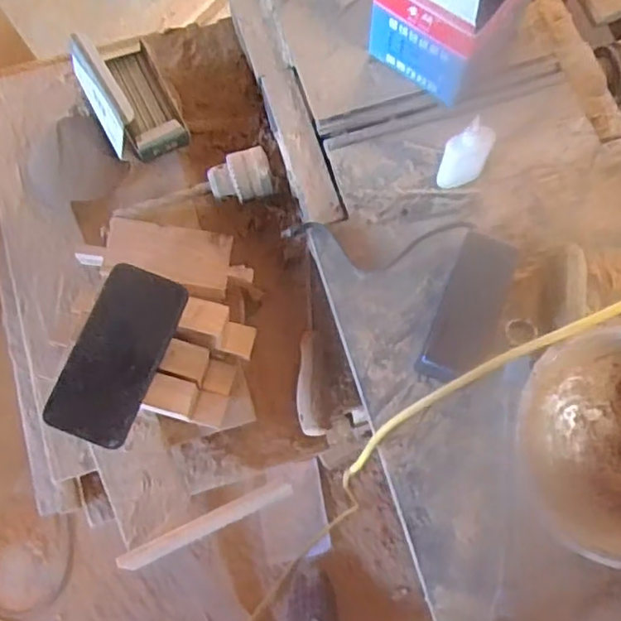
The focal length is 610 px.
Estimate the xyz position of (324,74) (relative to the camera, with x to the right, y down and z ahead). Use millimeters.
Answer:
(14, -245, 631)

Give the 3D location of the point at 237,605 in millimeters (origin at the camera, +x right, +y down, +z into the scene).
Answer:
(-136, 548, 1127)

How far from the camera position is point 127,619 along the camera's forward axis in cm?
112.7

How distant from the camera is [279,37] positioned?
0.649 meters

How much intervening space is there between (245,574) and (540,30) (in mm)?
1006

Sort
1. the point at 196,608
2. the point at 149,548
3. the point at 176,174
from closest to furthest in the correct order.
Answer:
the point at 149,548 < the point at 176,174 < the point at 196,608

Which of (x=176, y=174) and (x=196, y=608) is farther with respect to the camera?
(x=196, y=608)

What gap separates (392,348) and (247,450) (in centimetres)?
18.5

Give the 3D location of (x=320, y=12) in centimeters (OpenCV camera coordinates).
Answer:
(1.0, -31.8, 64.9)

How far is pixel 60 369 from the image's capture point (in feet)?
1.751

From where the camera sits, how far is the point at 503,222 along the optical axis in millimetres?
575

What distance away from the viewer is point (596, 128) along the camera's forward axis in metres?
0.596

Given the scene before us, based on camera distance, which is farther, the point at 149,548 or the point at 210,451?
the point at 210,451

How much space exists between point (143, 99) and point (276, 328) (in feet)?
0.927

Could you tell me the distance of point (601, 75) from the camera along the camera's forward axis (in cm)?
61.4

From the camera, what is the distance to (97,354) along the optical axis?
52.8 cm

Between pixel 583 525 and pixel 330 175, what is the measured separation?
0.384 meters

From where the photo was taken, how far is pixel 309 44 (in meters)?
0.641

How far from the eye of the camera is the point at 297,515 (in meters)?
1.153

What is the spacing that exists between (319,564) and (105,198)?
792 mm

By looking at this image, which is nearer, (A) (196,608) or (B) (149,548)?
(B) (149,548)

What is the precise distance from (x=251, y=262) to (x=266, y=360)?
0.108 metres

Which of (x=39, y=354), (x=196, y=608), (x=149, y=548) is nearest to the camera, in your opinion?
(x=149, y=548)
